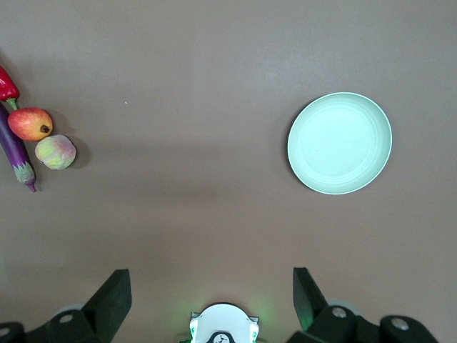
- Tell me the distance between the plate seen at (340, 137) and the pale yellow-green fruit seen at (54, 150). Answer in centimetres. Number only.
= 63.1
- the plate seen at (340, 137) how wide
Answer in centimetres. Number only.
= 22.2
